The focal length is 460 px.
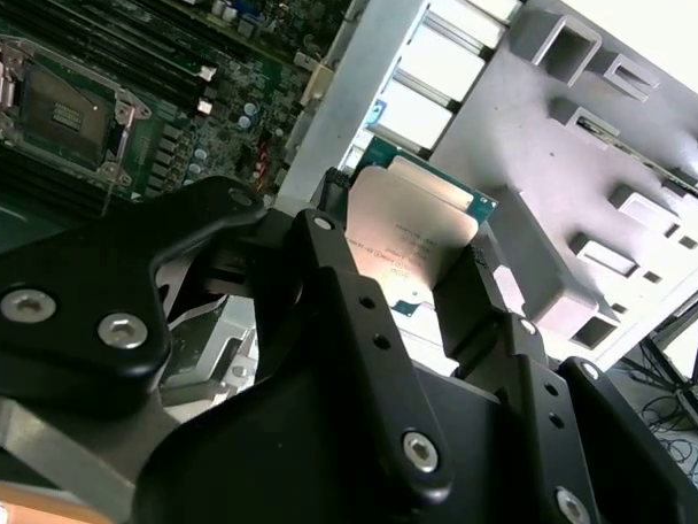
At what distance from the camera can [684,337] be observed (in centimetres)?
130.1

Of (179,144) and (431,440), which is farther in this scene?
(179,144)

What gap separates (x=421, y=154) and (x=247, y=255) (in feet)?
0.866

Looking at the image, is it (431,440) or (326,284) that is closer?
(431,440)

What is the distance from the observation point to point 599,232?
366mm

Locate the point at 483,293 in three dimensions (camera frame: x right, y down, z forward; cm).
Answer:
(3.9, 0.9, 13.0)

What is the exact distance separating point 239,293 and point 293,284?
0.045 ft

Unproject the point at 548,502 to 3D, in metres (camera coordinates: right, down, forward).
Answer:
(0.030, 0.036, 0.066)

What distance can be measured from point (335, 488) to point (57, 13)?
33.7 cm

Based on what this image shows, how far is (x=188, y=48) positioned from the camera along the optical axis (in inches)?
11.38

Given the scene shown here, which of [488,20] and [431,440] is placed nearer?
[431,440]

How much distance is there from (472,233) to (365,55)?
69 millimetres

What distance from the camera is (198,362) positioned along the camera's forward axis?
252 mm

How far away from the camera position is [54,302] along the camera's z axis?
0.065 m

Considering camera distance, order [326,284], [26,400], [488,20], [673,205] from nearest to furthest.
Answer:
[26,400] → [326,284] → [488,20] → [673,205]

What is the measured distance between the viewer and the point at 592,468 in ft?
0.318

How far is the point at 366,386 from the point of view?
0.069 metres

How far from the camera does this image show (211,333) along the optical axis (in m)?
0.239

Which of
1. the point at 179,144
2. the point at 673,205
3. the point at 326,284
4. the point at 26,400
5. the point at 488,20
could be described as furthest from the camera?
the point at 673,205

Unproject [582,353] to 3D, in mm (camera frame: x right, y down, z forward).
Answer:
(230, 90, 442)

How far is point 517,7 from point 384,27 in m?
0.194

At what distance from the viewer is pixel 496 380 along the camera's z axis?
0.338 ft

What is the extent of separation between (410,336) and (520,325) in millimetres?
324
